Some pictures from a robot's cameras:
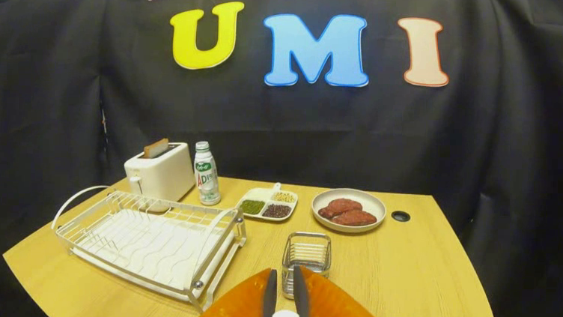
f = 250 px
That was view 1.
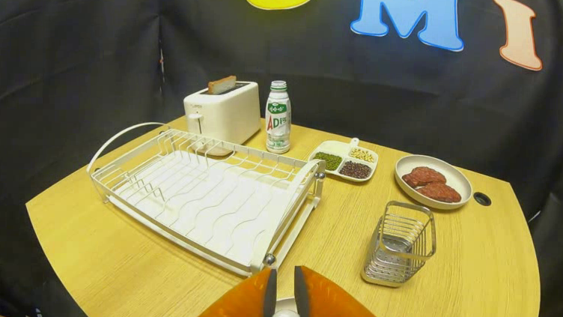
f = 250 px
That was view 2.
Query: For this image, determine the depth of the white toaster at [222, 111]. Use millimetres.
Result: Somewhere near 539 mm.
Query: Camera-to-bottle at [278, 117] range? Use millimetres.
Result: Somewhere near 570 mm.
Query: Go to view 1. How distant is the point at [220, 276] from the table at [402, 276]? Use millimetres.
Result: Roughly 337 mm in a straight line.
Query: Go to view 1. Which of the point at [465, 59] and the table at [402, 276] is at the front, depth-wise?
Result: The table at [402, 276].
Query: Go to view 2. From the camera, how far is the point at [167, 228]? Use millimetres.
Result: Depth: 306 mm.
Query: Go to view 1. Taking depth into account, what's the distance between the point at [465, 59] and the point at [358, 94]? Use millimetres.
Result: Roughly 459 mm in a straight line.
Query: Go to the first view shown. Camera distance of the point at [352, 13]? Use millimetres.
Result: It's about 677 mm away.
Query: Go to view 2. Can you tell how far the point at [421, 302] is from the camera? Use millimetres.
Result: Somewhere near 234 mm.
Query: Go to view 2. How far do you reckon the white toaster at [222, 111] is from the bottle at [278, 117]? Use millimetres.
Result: Around 130 mm, point to point.
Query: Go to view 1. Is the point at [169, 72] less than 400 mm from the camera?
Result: Nope
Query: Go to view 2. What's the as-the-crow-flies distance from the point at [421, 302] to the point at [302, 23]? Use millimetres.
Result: Straight line: 842 mm.
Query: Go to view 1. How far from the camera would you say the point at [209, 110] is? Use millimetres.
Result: The point at [209, 110] sits about 873 mm away.
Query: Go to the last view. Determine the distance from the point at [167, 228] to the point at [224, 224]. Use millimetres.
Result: 98 mm
